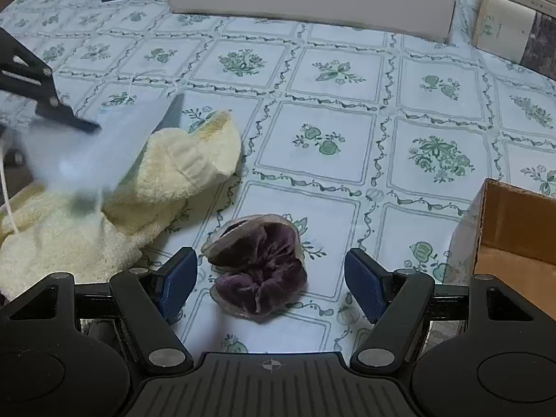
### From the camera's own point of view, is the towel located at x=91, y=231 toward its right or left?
Left

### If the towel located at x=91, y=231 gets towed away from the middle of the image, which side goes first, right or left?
Left

